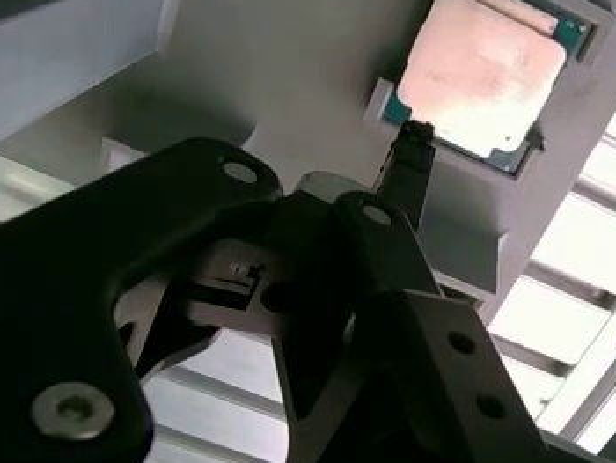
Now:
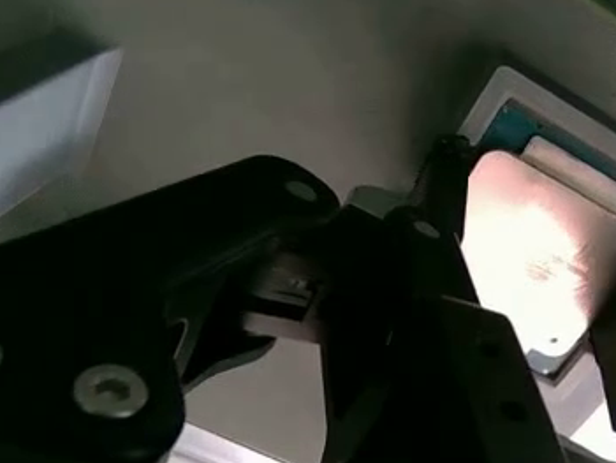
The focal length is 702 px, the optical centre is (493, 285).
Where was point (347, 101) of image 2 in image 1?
out of view
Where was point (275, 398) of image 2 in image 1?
hidden
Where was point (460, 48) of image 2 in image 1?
out of view
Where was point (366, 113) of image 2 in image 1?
out of view
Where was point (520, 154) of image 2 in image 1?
out of view
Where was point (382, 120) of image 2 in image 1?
out of view
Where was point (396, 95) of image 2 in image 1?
out of view
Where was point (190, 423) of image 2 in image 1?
hidden
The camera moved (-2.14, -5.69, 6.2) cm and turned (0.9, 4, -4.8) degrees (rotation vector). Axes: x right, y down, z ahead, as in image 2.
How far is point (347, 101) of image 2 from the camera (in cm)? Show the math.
In image 1: out of view, so can't triangulate
Depth by eye ≈ 14.9 cm
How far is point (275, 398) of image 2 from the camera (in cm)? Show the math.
In image 1: hidden, so can't triangulate
Depth by eye ≈ 19.4 cm
